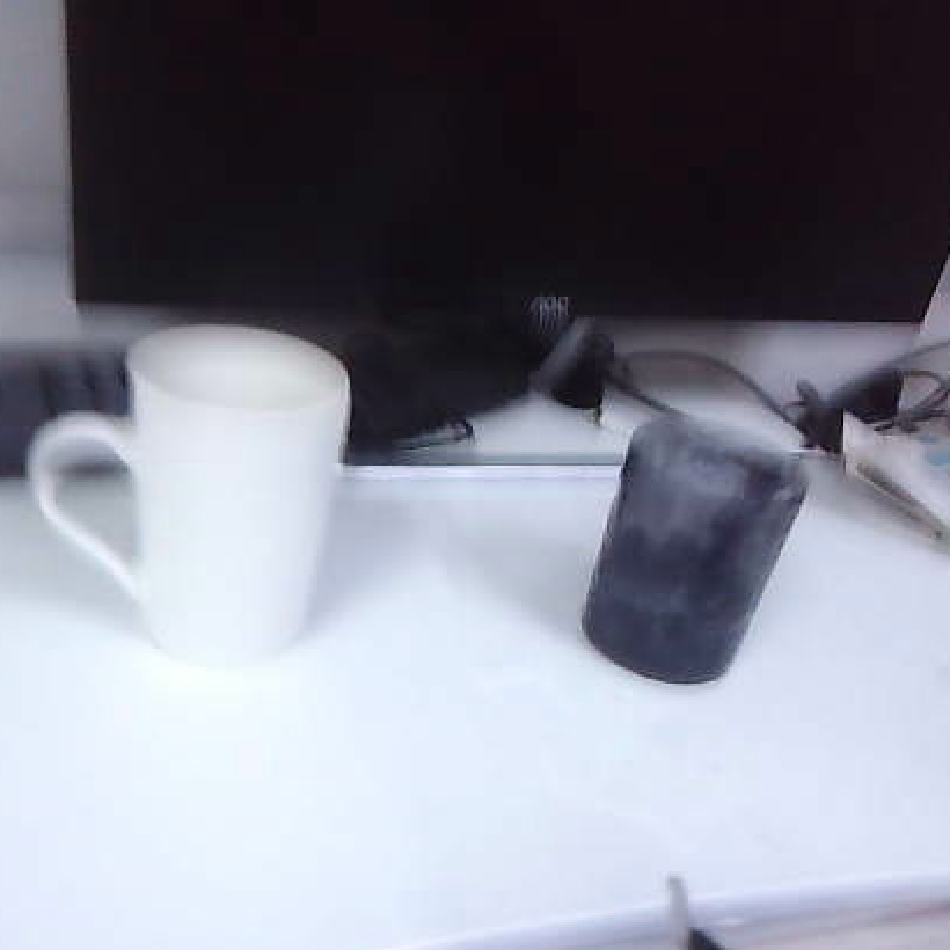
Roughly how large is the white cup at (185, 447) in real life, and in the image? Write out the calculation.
Physical size ≈ 13.2 cm
Edges: (148, 630), (211, 325)
Size in pixels = √((211 - 148)² + (630 - 325)²) = 311 px
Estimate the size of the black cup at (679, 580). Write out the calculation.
Physical size ≈ 11.4 cm
Edges: (648, 675), (729, 431)
Size in pixels = √((729 - 648)² + (675 - 431)²) = 257 px
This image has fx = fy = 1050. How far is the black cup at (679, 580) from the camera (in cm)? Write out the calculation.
Distance from the camera = focal length × physical size / size in pixels = 1050 × 11.4 / 257 = 46.6 cm
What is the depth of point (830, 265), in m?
0.65
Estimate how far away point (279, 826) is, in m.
0.38
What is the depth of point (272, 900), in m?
0.35
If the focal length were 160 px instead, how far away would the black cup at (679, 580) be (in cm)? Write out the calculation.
Distance from the camera = focal length × physical size / size in pixels = 160 × 11.4 / 257 = 7.1 cm
